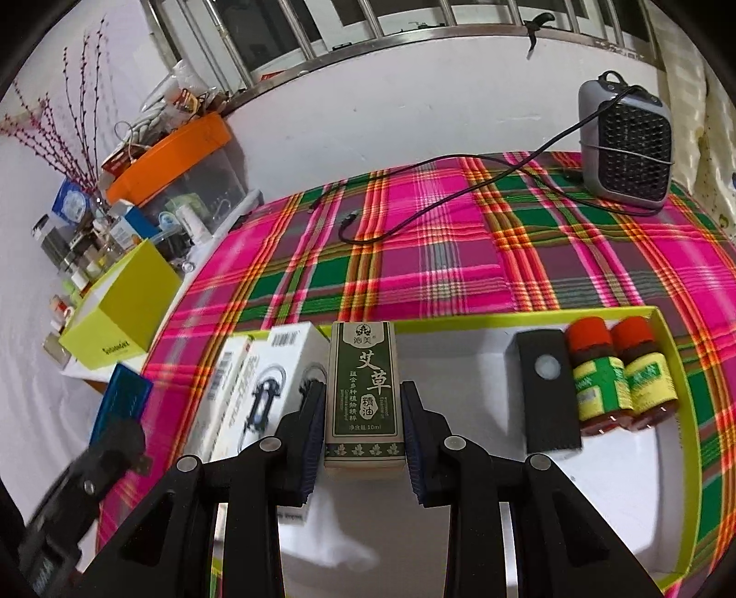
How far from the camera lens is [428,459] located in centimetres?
7.3

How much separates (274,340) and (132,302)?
0.293m

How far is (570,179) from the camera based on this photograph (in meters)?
0.246

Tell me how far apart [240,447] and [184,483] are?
66 mm

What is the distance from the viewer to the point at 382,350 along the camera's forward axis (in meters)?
0.127

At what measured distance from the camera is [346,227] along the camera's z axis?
11.98 inches

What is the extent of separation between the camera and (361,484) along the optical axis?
130 millimetres

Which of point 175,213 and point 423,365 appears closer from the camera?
point 423,365

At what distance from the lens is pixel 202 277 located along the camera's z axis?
1.184 ft

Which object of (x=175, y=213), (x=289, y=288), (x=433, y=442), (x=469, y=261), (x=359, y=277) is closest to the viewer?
(x=433, y=442)

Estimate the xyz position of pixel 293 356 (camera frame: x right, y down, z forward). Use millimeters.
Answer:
(-37, 20, 141)

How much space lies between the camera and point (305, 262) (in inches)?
11.10

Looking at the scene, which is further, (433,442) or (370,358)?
(370,358)

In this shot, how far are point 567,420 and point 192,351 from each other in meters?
0.314

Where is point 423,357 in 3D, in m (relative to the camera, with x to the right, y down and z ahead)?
(0.034, 0.024, 0.165)

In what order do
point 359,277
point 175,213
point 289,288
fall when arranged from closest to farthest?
point 359,277, point 289,288, point 175,213

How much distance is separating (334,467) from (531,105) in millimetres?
648

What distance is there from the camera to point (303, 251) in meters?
0.301

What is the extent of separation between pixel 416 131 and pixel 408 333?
0.499 m

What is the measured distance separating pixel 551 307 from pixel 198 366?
0.300m

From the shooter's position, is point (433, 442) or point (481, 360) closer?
point (433, 442)

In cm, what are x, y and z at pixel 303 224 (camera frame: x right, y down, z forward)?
(-8.1, -12.0, 34.7)

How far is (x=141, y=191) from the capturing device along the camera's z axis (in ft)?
1.211
